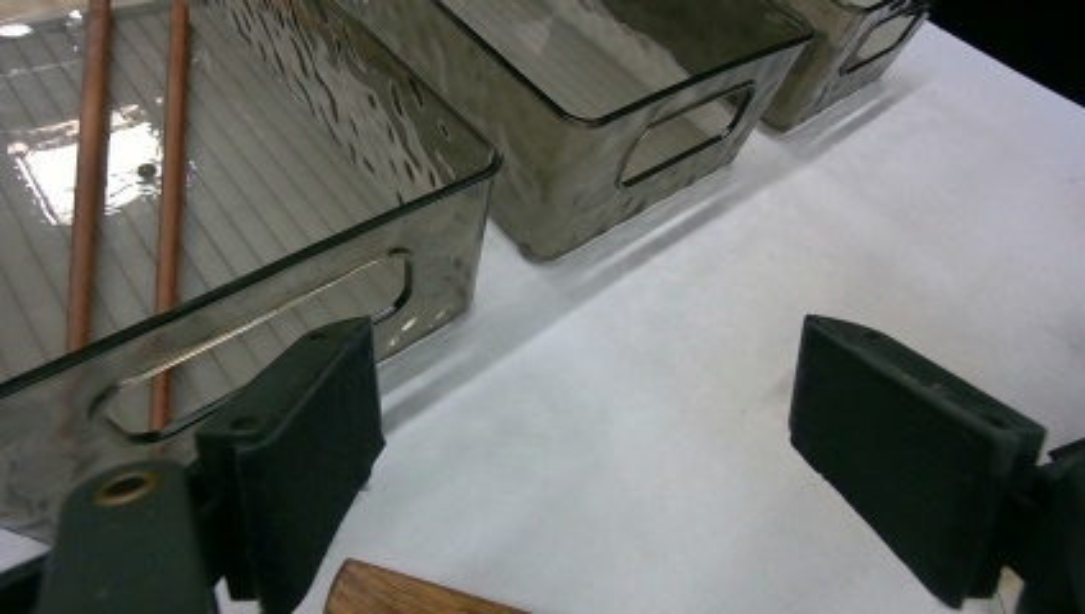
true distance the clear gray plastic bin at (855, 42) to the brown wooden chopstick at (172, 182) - 34.2 centimeters
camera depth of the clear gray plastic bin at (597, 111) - 31.2 centimeters
